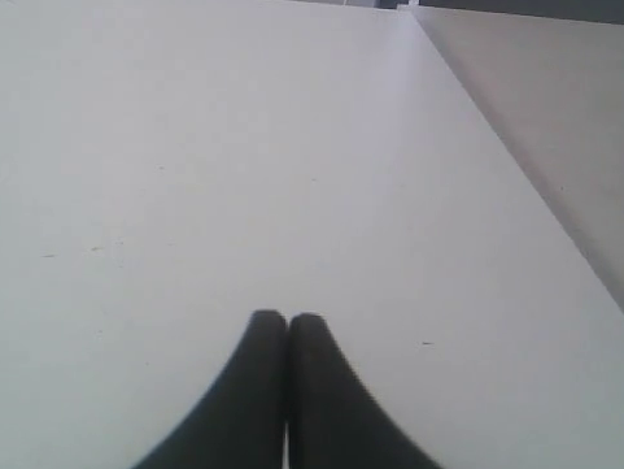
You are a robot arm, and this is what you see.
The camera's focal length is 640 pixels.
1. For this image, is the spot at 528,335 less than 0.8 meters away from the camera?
Yep
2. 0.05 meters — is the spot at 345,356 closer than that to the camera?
Nope
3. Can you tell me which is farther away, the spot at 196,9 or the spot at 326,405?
The spot at 196,9
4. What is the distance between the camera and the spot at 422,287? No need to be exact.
0.37 meters
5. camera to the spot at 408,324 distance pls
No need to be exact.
0.35 meters
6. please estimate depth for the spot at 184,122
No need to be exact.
0.46 meters
